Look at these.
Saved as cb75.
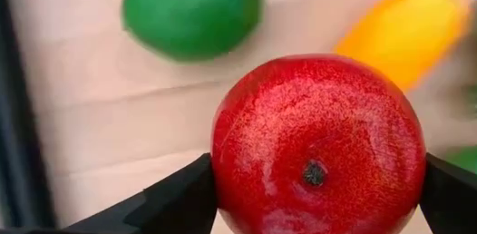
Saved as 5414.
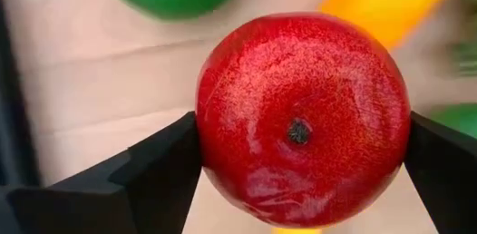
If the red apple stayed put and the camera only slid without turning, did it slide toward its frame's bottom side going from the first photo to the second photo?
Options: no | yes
yes
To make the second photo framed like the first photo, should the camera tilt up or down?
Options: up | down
up
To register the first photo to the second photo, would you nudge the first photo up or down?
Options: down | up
up
